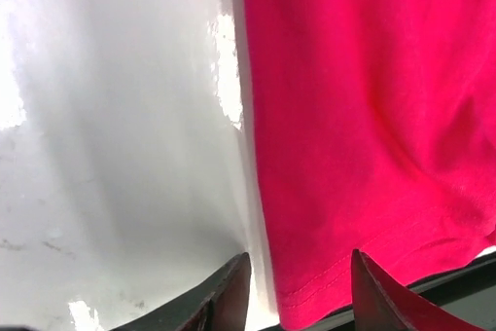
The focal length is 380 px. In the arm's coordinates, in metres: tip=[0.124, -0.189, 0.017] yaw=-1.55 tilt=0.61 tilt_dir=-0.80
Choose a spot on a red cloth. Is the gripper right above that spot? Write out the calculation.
Red cloth: at (431, 124)
Spot straight below the gripper: (292, 257)
Offset right in the picture ≈ 0.056 m
Offset up in the picture ≈ 0.049 m
Picture right, in the arm's axes = (cos(yaw), sin(yaw)) = (cos(-1.55), sin(-1.55)) = (0.021, -1.000)
Picture up, in the arm's axes = (-sin(yaw), cos(yaw)) = (1.000, 0.021)
Move = offset right × picture right + offset up × picture up = 0.056 × (0.021, -1.000) + 0.049 × (1.000, 0.021) = (0.050, -0.055) m
New position = tip + move = (0.124, -0.189) + (0.050, -0.055) = (0.174, -0.244) m
Distance to move = √(0.050² + (-0.055)²) = 0.074 m
Lined up (within 0.02 m)? 0.074 ≥ 0.02, so no
